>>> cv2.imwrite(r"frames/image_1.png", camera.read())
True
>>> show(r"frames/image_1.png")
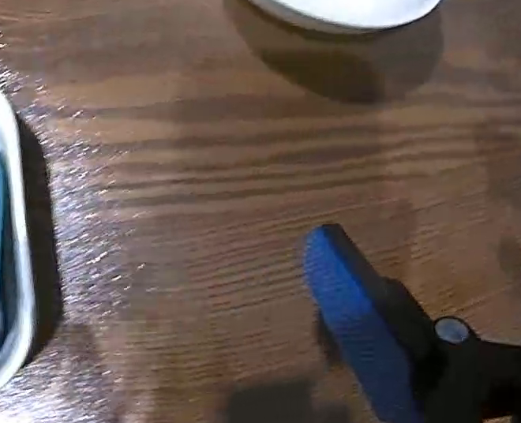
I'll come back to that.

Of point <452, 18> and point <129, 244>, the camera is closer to point <129, 244>.
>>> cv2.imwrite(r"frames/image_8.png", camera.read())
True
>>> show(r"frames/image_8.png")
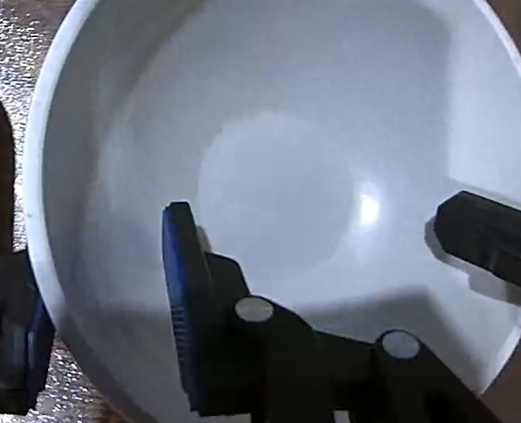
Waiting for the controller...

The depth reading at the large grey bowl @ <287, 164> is 0.159 m.
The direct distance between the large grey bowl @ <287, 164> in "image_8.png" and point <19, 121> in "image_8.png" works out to 0.089 m.
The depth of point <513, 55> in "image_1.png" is 0.292 m.
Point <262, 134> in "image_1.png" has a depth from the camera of 0.231 m.
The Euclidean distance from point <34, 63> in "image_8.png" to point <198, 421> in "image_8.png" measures 0.124 m.
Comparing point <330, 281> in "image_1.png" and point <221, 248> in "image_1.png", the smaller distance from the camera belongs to point <330, 281> in "image_1.png".
